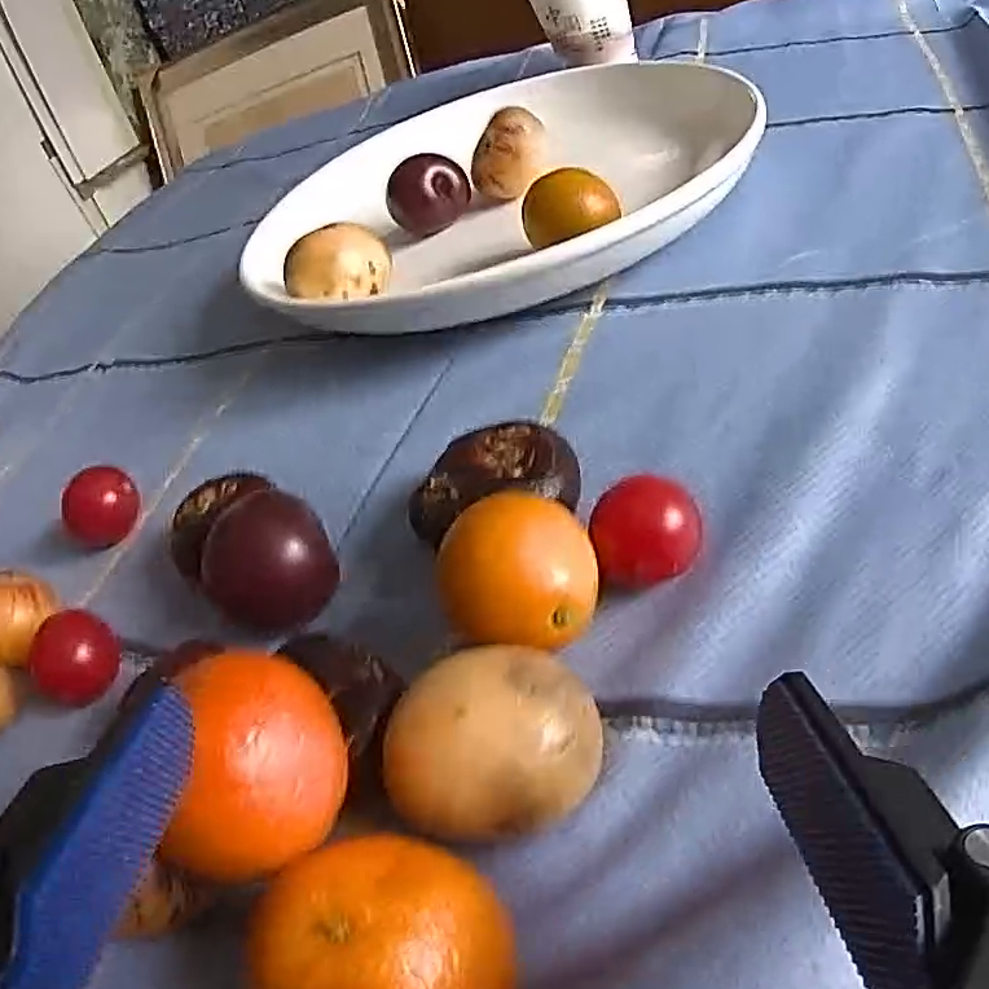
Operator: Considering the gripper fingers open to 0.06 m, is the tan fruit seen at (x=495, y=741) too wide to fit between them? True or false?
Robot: false
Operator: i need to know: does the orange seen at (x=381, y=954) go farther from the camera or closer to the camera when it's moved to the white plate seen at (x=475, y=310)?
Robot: farther
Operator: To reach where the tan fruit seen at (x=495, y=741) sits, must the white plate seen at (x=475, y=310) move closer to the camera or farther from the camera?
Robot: closer
